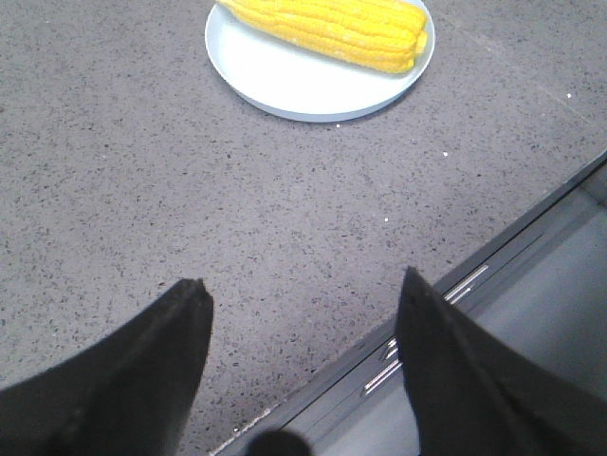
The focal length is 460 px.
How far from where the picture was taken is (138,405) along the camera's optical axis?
8.2cm

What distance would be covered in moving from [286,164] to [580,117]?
0.223 meters

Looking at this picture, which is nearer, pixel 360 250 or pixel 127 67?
pixel 360 250

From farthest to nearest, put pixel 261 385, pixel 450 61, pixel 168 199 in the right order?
1. pixel 450 61
2. pixel 168 199
3. pixel 261 385

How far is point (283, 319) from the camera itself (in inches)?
10.71

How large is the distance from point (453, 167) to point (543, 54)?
147 millimetres

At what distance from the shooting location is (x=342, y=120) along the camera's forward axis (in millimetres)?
344

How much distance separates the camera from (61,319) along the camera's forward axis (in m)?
0.273

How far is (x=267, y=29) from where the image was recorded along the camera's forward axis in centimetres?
37.0

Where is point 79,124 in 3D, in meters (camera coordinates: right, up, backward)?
(-0.168, 0.061, -0.350)

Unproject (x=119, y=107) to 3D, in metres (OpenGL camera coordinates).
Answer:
(-0.141, 0.076, -0.359)

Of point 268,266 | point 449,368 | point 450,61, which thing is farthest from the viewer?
point 450,61

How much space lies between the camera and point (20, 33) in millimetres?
404

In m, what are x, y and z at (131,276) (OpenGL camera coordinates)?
(-0.106, -0.043, -0.286)

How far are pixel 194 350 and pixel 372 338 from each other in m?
0.183

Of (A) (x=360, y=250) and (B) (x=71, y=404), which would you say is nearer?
(B) (x=71, y=404)

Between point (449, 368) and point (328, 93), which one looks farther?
point (328, 93)

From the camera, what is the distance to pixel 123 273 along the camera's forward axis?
0.287m

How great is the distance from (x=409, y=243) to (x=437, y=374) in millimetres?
205

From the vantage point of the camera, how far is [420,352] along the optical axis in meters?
0.106

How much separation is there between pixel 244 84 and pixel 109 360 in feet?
1.014

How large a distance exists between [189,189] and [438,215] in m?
0.169

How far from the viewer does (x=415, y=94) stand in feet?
1.194
